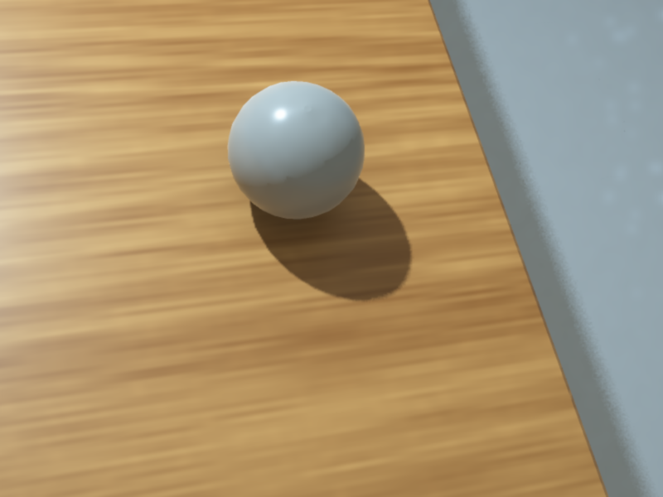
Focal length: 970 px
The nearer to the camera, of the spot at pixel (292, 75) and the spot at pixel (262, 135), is the spot at pixel (262, 135).
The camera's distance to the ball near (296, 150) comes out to 28cm.
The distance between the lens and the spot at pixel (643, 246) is 117cm.
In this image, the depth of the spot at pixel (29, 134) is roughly 31cm.
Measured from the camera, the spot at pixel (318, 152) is 28cm away.
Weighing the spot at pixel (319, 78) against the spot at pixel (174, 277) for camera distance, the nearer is the spot at pixel (174, 277).
